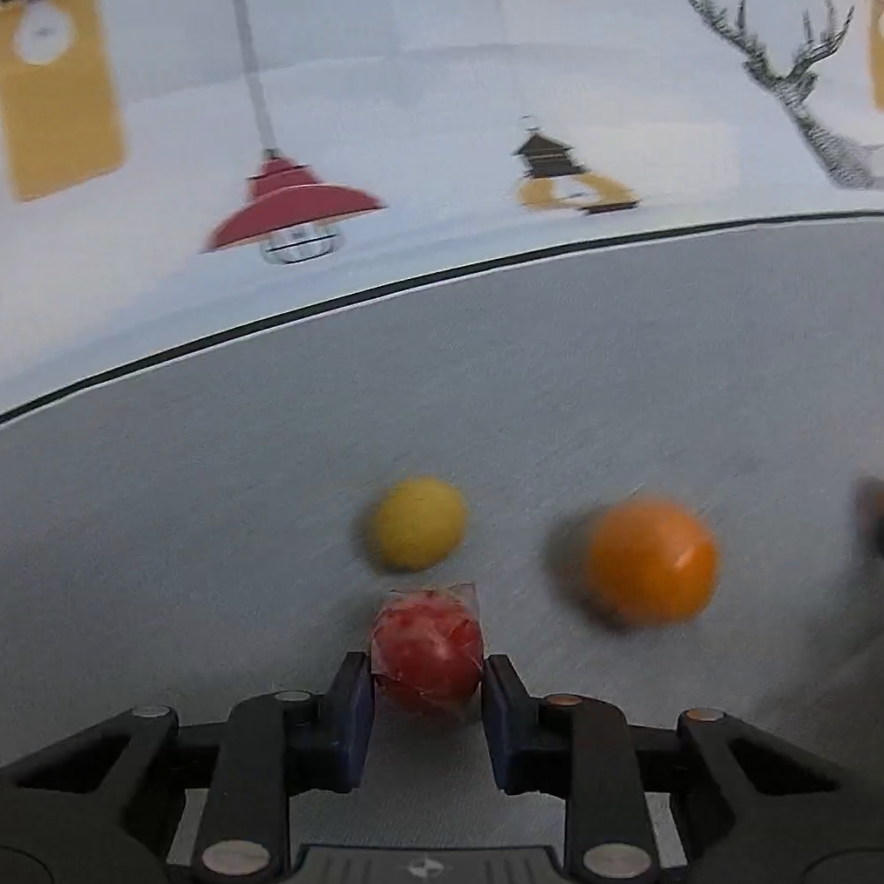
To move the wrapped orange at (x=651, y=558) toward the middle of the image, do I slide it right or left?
left

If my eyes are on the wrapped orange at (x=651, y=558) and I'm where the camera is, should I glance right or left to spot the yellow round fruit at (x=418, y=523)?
left

